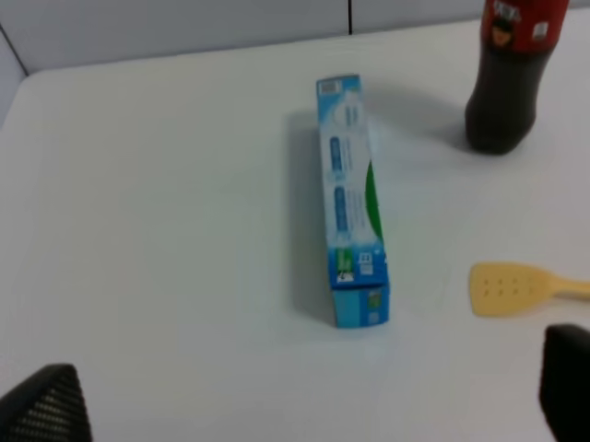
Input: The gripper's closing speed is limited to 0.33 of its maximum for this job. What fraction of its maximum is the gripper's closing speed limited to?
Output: 0.33 of its maximum
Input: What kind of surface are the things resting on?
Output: They are resting on a plain white surface.
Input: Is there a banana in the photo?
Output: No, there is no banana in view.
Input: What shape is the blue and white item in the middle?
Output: A long, narrow box
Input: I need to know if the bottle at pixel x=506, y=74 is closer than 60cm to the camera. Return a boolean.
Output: True
